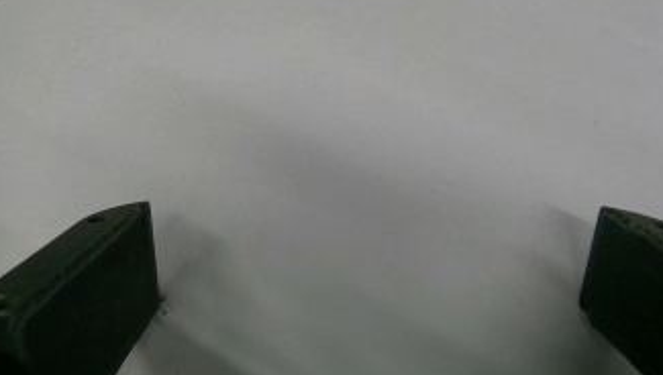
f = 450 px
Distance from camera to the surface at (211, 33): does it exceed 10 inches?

nope

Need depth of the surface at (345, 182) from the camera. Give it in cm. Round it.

Approximately 12 centimeters.

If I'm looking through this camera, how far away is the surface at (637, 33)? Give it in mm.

140 millimeters or so.

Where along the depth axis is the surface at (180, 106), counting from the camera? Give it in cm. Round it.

That's 13 centimeters.

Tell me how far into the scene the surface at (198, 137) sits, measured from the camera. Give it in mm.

I'd say 124 millimeters.

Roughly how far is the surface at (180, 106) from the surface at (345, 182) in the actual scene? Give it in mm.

53 millimeters or so.

